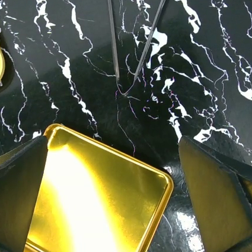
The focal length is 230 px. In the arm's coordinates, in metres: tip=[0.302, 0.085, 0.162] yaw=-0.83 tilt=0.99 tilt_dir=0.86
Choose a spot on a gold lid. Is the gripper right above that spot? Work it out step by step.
Gold lid: at (101, 204)
Spot straight below the gripper: (135, 139)
Offset right in the picture ≈ -0.044 m
Offset up in the picture ≈ -0.083 m
Picture right, in the arm's axes = (cos(yaw), sin(yaw)) = (cos(-0.83), sin(-0.83)) = (0.675, -0.738)
Picture up, in the arm's axes = (-sin(yaw), cos(yaw)) = (0.738, 0.675)
Move = offset right · picture right + offset up · picture up = -0.044 · (0.675, -0.738) + (-0.083) · (0.738, 0.675) = (-0.091, -0.024) m
New position = tip + move = (0.302, 0.085) + (-0.091, -0.024) = (0.211, 0.061) m
Distance to move = √((-0.091)² + (-0.024)²) = 0.094 m
Lined up (within 0.02 m)? 0.094 ≥ 0.02, so no
